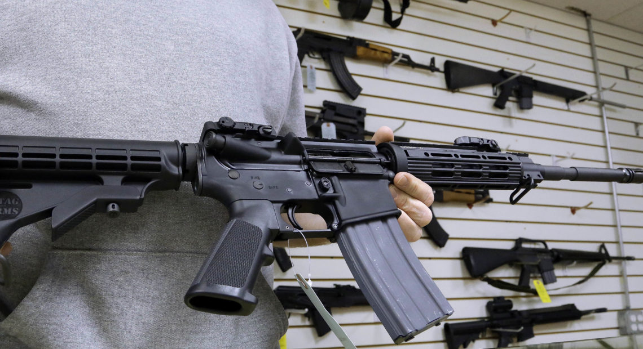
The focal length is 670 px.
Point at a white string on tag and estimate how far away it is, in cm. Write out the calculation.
Position in the image: (308, 256)
Edge pixels: (297, 229), (308, 283)
Size in the image = sqrt((308 - 297)^2 + (283 - 229)^2) = 55 px
Actual size: about 6.5 cm
Distance = focal length * actual size / size in the image = 670 * 6.5 / 55 = 79.2 cm
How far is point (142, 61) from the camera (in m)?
0.759
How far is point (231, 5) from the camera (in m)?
0.829
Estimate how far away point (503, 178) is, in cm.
89.0
